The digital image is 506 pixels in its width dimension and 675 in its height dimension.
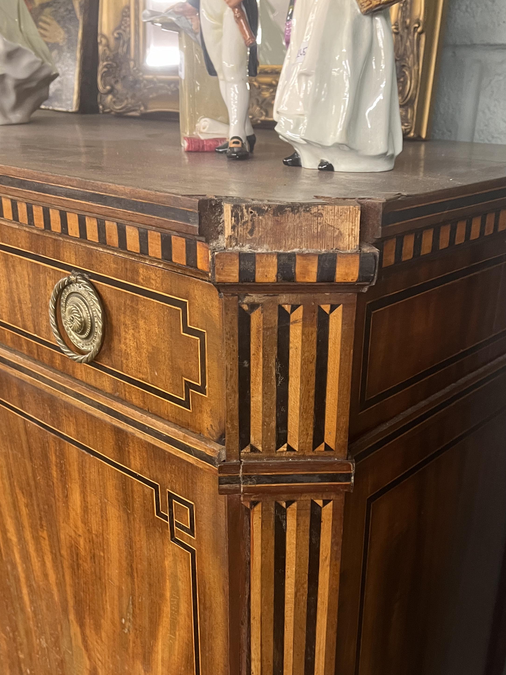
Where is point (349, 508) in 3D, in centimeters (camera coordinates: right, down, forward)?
(8, 14, 55)

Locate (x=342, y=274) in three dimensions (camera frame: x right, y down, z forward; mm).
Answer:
(57, -40, 452)

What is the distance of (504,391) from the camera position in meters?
0.76

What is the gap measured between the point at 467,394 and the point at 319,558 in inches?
9.2

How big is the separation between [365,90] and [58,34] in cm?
76

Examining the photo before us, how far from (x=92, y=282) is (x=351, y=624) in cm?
36

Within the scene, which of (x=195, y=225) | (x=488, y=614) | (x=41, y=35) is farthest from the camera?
(x=41, y=35)

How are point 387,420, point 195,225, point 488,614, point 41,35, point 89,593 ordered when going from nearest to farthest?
point 195,225, point 387,420, point 89,593, point 488,614, point 41,35

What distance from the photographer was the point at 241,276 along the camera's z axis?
17.7 inches

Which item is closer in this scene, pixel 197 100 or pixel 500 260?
pixel 500 260

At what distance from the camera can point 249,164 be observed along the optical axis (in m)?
0.67

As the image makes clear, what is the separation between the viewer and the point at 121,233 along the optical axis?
52 centimetres

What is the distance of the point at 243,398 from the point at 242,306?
7 cm

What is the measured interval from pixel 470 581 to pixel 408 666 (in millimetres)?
151

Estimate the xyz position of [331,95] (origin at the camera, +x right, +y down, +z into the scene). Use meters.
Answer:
(0.07, -0.20, 0.60)

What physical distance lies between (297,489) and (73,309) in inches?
9.6

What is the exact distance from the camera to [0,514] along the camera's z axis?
79cm

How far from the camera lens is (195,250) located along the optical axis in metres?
0.47

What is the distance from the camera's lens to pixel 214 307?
48cm

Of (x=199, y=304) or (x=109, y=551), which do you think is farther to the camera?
(x=109, y=551)

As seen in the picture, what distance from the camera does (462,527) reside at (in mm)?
750

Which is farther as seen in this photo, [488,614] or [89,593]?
[488,614]

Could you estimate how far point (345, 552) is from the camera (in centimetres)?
56
